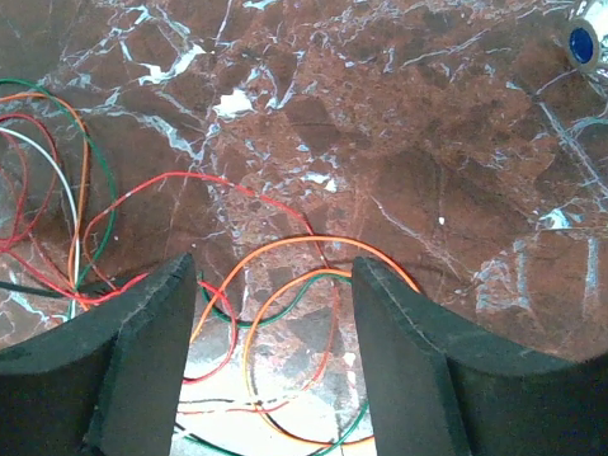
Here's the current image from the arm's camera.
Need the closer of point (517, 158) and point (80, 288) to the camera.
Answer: point (517, 158)
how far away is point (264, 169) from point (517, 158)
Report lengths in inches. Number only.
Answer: 4.9
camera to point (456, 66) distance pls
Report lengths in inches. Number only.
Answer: 9.6
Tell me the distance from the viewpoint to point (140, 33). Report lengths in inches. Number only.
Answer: 10.9
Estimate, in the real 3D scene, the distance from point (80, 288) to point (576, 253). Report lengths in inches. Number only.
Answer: 10.3
